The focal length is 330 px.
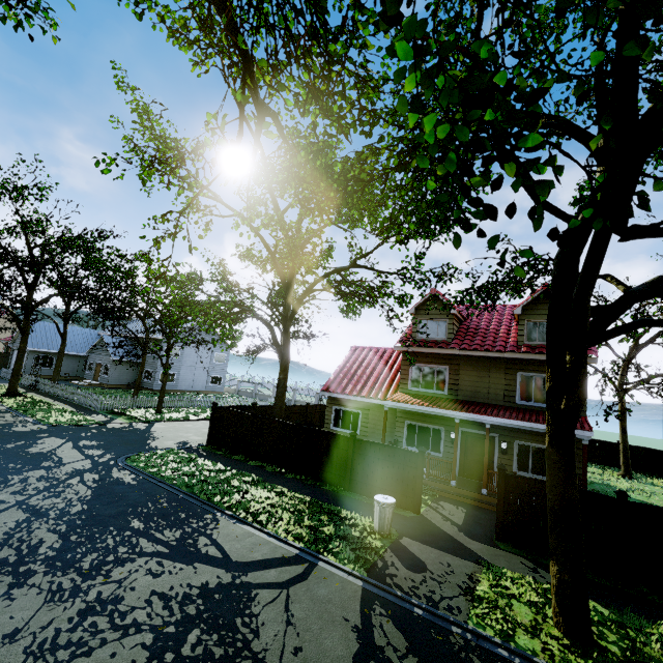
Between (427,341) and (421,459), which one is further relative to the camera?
(427,341)

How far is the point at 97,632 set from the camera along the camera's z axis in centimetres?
534

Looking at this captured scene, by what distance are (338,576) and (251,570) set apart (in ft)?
6.55

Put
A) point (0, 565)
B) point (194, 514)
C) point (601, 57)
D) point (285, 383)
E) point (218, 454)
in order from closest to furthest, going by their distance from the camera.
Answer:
1. point (601, 57)
2. point (0, 565)
3. point (194, 514)
4. point (218, 454)
5. point (285, 383)

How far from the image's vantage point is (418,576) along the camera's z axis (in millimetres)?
7934

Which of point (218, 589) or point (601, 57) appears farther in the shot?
point (218, 589)

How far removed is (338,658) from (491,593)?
4.22 metres

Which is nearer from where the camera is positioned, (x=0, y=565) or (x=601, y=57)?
(x=601, y=57)

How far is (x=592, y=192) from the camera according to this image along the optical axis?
406 centimetres

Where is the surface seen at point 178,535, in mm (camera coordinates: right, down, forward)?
(-3950, 5263, 8570)

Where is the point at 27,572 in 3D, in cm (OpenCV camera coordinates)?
(-598, 473, 652)

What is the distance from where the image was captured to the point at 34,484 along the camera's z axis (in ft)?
34.6

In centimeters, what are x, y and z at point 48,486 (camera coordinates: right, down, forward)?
(-897, 491, 1050)

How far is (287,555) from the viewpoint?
8.25 m

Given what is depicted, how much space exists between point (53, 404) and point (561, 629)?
98.2 ft

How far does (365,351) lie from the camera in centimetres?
2300

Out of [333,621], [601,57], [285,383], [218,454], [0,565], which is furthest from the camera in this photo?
[285,383]

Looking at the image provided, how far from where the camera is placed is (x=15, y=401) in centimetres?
2367

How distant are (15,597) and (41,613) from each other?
78 centimetres

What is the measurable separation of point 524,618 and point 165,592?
287 inches

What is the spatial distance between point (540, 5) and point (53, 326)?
52591mm

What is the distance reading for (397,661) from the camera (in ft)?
18.0

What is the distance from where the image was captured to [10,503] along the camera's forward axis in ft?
29.9
